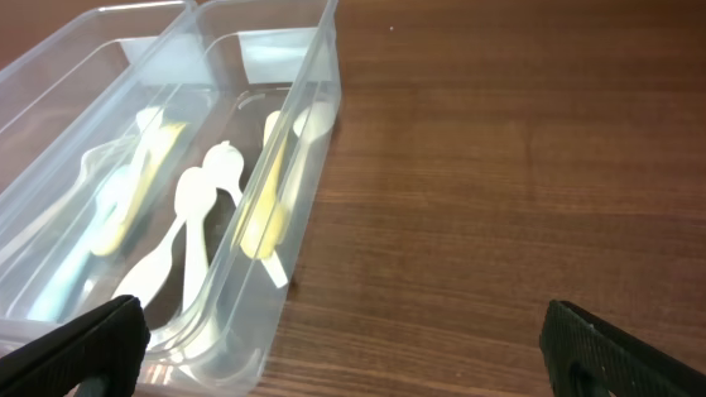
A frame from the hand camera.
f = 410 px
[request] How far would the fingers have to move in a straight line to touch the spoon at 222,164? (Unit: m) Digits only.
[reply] 0.27
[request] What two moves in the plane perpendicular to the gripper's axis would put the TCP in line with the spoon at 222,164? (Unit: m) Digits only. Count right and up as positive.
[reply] -0.10, -0.07
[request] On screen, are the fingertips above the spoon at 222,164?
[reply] no
